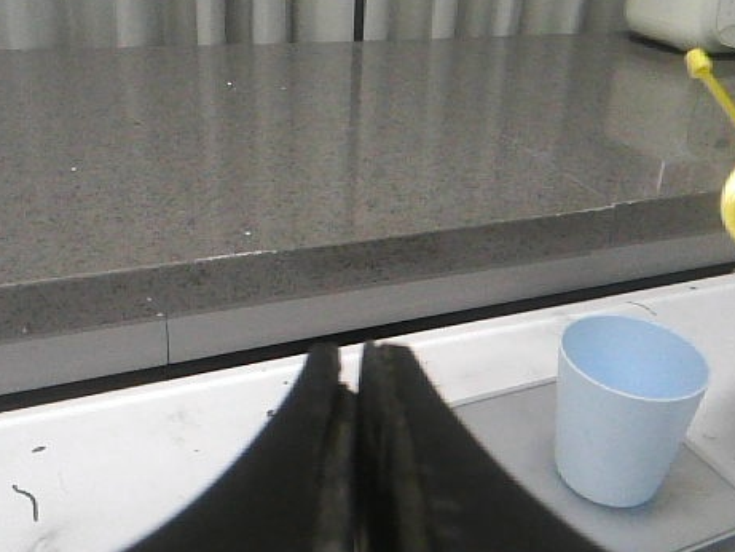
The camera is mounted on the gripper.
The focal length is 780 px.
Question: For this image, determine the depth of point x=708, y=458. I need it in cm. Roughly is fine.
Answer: Roughly 48 cm

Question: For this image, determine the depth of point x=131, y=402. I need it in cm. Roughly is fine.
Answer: Roughly 55 cm

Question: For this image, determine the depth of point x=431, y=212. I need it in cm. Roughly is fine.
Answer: Roughly 62 cm

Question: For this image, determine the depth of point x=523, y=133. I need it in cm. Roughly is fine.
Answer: Roughly 81 cm

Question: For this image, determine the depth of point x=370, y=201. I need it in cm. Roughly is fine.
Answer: Roughly 63 cm

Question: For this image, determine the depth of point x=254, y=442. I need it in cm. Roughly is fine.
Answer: Roughly 9 cm

